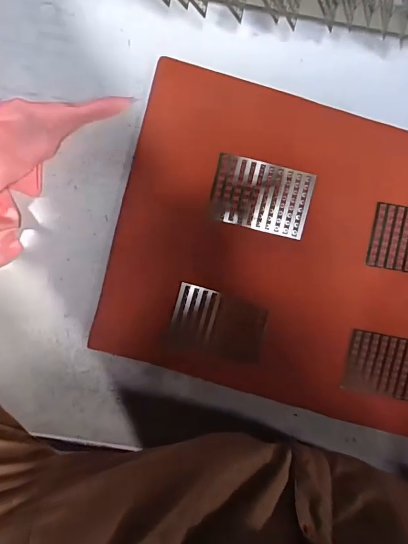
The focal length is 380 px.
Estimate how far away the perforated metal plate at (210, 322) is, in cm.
35.2
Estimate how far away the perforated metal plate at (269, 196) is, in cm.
33.4
